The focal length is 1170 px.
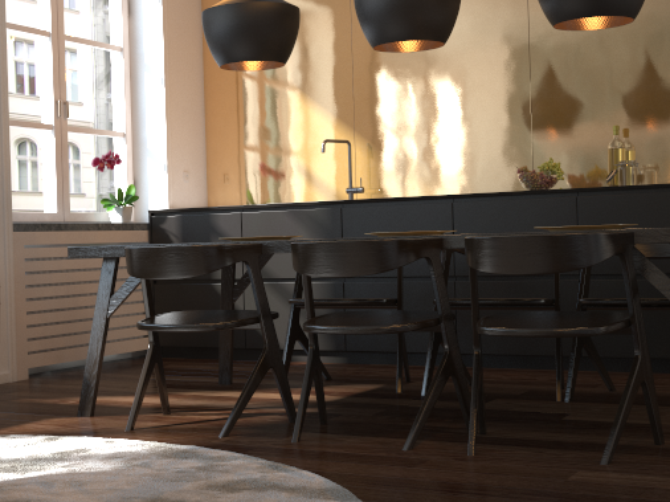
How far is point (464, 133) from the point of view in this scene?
268 inches

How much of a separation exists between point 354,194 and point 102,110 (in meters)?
47.4

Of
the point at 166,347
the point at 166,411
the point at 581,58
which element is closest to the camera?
the point at 166,411

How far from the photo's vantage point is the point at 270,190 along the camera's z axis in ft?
24.2

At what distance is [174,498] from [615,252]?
4.89ft

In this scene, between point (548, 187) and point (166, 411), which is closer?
point (166, 411)

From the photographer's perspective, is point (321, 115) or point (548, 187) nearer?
point (548, 187)

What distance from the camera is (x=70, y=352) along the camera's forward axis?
20.6 ft

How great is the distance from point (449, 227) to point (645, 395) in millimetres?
2472

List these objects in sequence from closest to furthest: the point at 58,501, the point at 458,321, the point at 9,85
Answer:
the point at 58,501, the point at 458,321, the point at 9,85

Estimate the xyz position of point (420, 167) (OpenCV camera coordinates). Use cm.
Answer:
(49, -49, 693)

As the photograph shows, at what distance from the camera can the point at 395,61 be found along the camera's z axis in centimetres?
698

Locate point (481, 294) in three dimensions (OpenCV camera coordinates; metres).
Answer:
(0.73, 0.22, 6.05)

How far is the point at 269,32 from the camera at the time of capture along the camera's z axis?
4720 millimetres

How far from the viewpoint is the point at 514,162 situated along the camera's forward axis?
21.9ft

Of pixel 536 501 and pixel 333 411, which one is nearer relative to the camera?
pixel 536 501

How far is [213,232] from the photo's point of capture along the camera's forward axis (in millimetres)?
6736

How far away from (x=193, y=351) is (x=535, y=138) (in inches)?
90.2

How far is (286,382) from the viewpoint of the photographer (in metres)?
4.32

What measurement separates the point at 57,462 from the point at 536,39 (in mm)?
4070

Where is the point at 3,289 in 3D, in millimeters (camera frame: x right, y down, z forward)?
(-1680, 195, 5806)

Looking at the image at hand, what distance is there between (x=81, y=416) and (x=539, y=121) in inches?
128

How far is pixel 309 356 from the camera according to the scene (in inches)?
163
